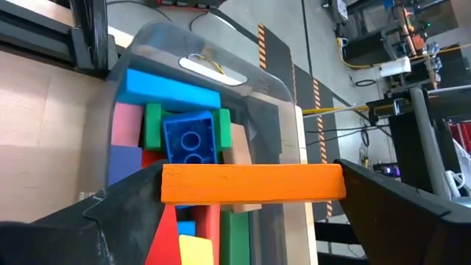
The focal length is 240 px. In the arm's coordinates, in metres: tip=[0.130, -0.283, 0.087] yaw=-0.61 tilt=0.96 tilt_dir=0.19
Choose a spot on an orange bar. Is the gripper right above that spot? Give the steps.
Orange bar: at (253, 183)
Spot straight below the gripper: (257, 171)
Error right in the picture ≈ -0.015 m
Error up in the picture ≈ -0.006 m
Picture right, in the arm's axes = (cos(yaw), sin(yaw)) = (cos(-0.61), sin(-0.61)) = (0.820, -0.573)
Picture up, in the arm's axes = (-sin(yaw), cos(yaw)) = (0.573, 0.820)
Move = error right × picture right + error up × picture up = -0.015 × (0.820, -0.573) + (-0.006) × (0.573, 0.820) = (-0.016, 0.004) m
New position = tip + move = (0.130, -0.283) + (-0.016, 0.004) = (0.114, -0.279) m
Distance to move = √((-0.016)² + 0.004²) = 0.016 m
Lined up (within 0.02 m)? 0.016 < 0.02, so yes
